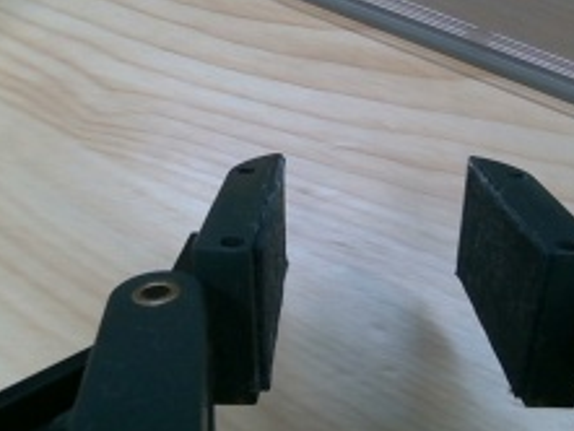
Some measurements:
Guess how far the spot at x=476, y=40 is from the lens. Tell me briefly.
Answer:
Depth: 15.8 centimeters.
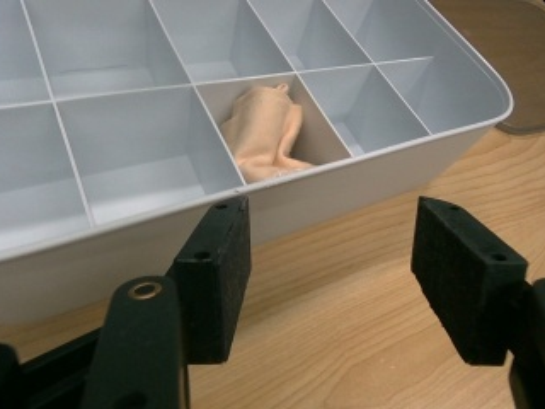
Guess how far the cloth at x=266, y=135 is from the lens. Tell me briefly.
Answer:
Depth: 19.1 centimeters.
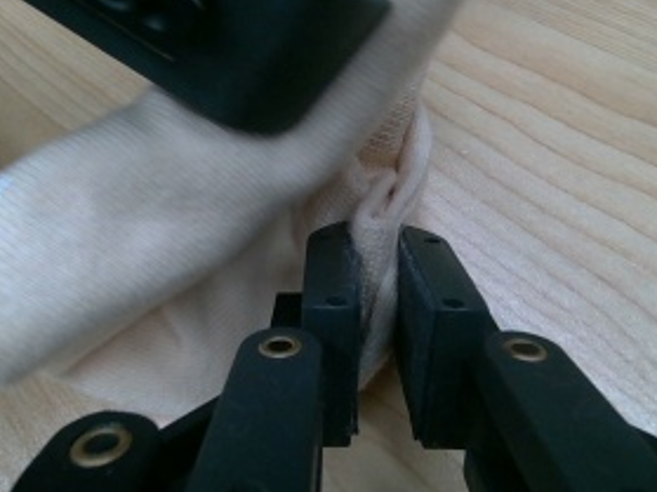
Guess how far the sock at x=125, y=262 is from the lens. Tell me briefly.
Answer:
Depth: 6.6 centimeters.
